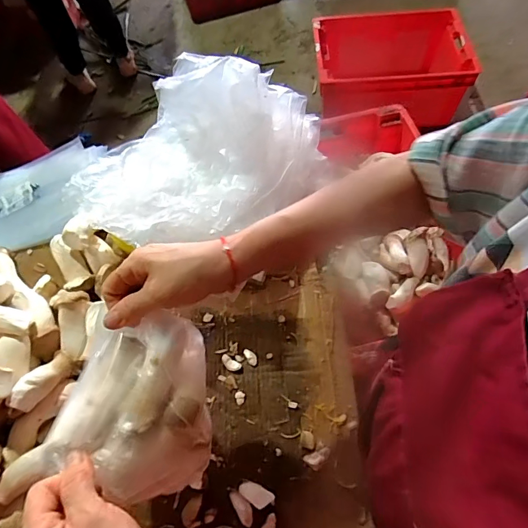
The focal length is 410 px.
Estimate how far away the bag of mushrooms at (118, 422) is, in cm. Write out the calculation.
Opposite edges: (131, 327), (130, 506)
Real size ≈ 14.8 cm
Size in pixels = √((131 - 130)² + (506 - 327)²) = 179 px
Depth = focal length × real size / size in pixels = 410 × 14.8 / 179 = 33.9 cm
